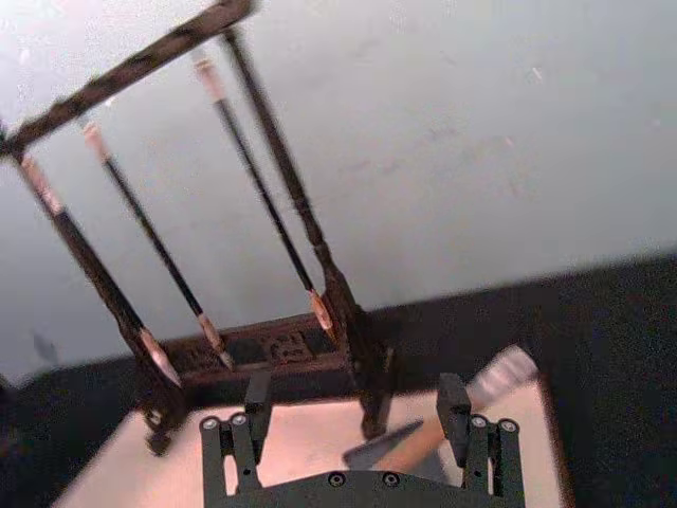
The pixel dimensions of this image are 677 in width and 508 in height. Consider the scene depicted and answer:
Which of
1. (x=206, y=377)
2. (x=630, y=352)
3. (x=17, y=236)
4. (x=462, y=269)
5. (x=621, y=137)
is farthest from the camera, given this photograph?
(x=17, y=236)

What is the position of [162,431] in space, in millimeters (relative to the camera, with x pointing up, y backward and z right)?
(-193, -451, -189)

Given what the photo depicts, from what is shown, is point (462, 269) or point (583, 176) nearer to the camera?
point (583, 176)

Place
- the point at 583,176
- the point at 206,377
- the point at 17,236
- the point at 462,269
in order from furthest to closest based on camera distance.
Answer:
the point at 17,236 > the point at 462,269 > the point at 206,377 > the point at 583,176

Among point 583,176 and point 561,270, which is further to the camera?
point 561,270

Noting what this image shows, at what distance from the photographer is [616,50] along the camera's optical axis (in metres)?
0.34

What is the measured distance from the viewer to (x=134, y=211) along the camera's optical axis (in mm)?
347

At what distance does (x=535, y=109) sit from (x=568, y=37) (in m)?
0.06

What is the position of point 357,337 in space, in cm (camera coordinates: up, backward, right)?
(-6.9, -34.8, 1.8)

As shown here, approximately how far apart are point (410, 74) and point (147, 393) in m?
0.43

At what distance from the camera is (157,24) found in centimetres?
43.8

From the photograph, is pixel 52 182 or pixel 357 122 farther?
pixel 52 182

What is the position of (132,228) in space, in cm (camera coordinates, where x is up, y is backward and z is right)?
(3.7, -59.0, -28.9)

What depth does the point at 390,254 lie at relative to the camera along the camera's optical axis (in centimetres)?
49.7

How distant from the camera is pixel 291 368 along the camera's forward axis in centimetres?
39.9

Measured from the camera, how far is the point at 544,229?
1.422 ft

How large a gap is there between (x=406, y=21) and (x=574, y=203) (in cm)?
24.0

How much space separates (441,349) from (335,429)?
13.0cm

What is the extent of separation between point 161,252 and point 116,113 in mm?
252

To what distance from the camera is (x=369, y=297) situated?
53.5cm

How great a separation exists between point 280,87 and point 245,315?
1.075 feet

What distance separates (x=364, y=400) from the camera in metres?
0.34

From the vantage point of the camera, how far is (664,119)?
35.9cm
